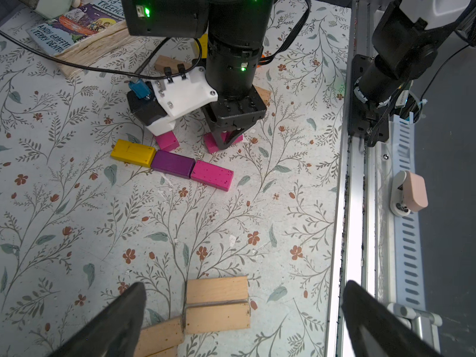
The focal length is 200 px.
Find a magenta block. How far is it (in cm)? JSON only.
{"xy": [208, 174], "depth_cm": 30.0}
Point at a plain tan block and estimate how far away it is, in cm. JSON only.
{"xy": [229, 316], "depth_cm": 23.6}
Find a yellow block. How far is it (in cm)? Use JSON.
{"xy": [138, 154], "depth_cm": 30.4}
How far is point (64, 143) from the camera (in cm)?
31.8
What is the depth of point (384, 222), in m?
0.306
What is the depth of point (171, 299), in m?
0.250
